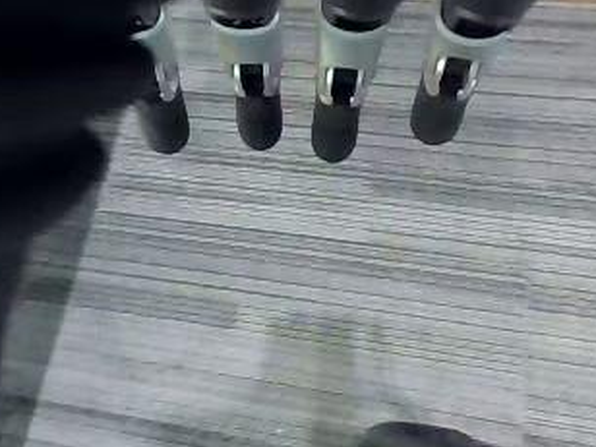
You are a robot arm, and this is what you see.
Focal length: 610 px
Estimate the real-world distance between the surface at (478, 12) and the surface at (407, 370). Give it in inches.

About 20.9 inches

hey which is further back, the surface at (329, 331) or the surface at (80, 194)

The surface at (329, 331)

Depth of the surface at (407, 370) from the viewer? Give it in inches.

About 23.9 inches

What depth would a depth sensor at the camera report for the surface at (430, 250)? Give it in inches.

About 24.9 inches

Which has more distance from the camera: the surface at (134, 153) or the surface at (478, 12)?

The surface at (134, 153)

depth from camera for the surface at (595, 289)
Give it in inches.

About 23.9 inches

